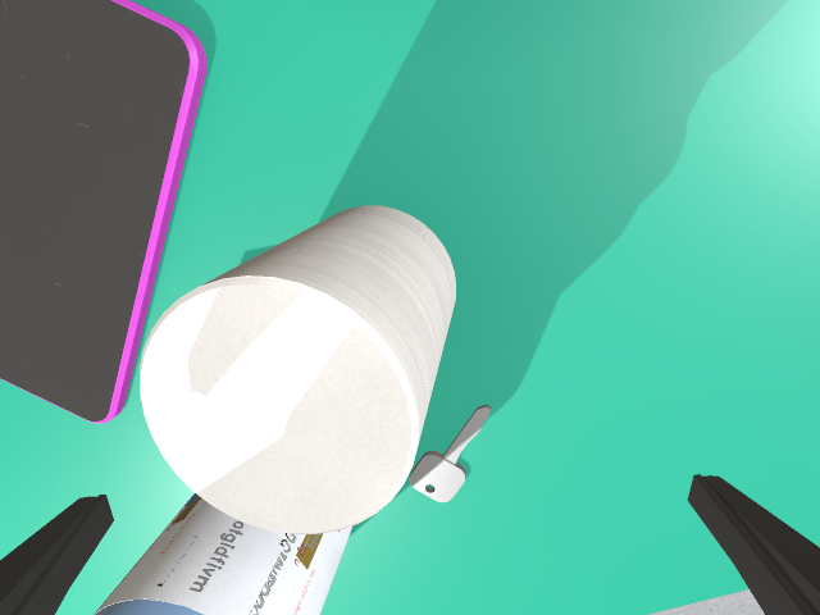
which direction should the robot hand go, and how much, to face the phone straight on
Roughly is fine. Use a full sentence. In the plane normal to the approach direction, the tool must move to align with the phone by 107 mm to the left and 36 mm up.
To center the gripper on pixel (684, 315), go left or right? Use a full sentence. To line up with pixel (684, 315), the gripper must shift right.
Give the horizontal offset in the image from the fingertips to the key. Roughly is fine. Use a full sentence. The arm's lateral step to align the jaws with the key is 18 mm to the right.
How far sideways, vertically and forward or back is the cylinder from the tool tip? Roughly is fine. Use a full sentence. For the tool tip to get to the cylinder, move it 18 mm to the left, 20 mm up and 11 mm forward.
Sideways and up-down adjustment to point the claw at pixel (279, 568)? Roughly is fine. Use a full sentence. For the TCP to aim directly at pixel (279, 568), the required in-plane correction is 31 mm to the left and 43 mm down.
